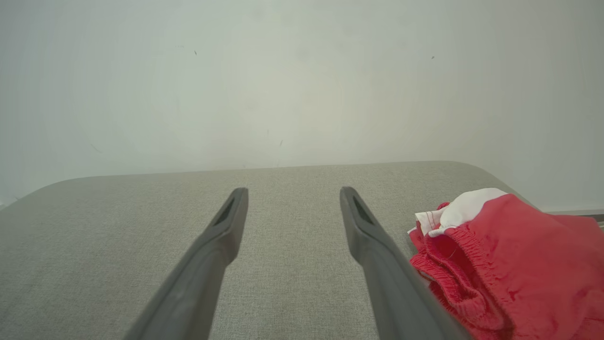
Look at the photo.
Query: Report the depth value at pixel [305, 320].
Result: 0.209 m
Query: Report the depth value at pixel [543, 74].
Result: 0.522 m
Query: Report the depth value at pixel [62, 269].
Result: 0.272 m
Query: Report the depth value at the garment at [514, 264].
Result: 0.190 m
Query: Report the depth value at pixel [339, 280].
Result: 0.240 m
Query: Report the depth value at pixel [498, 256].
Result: 0.197 m
